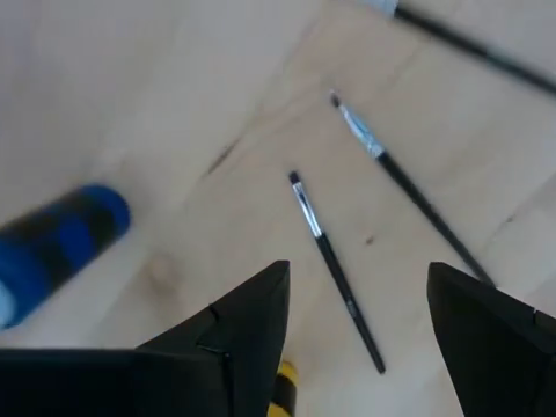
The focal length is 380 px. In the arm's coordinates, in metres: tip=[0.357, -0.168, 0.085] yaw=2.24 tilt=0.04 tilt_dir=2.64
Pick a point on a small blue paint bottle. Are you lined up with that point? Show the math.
Small blue paint bottle: pixel (12, 266)
Where the gripper would land: (336, 192)
Offset right in the picture ≈ -0.117 m
Offset up in the picture ≈ -0.007 m
Picture right, in the arm's axes = (cos(yaw), sin(yaw)) = (cos(2.24), sin(2.24)) = (-0.620, 0.784)
Picture up, in the arm's axes = (-sin(yaw), cos(yaw)) = (-0.784, -0.620)
Move = offset right × picture right + offset up × picture up = -0.117 × (-0.620, 0.784) + (-0.007) × (-0.784, -0.620) = (0.078, -0.087) m
Goal = tip + move = (0.357, -0.168) + (0.078, -0.087) = (0.435, -0.255) m
Length of the move = √(0.078² + (-0.087)²) = 0.117 m
Lined up (within 0.02 m)? 0.117 ≥ 0.02, so no
